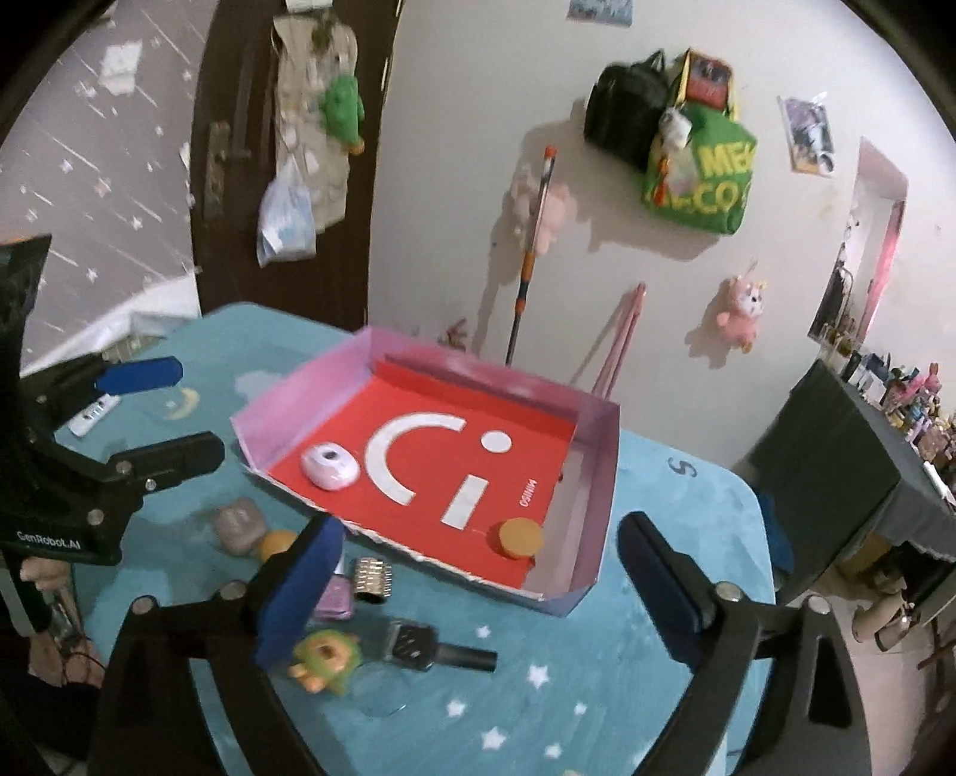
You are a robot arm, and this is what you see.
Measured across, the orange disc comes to 3.9 centimetres.
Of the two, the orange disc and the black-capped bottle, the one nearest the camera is the black-capped bottle.
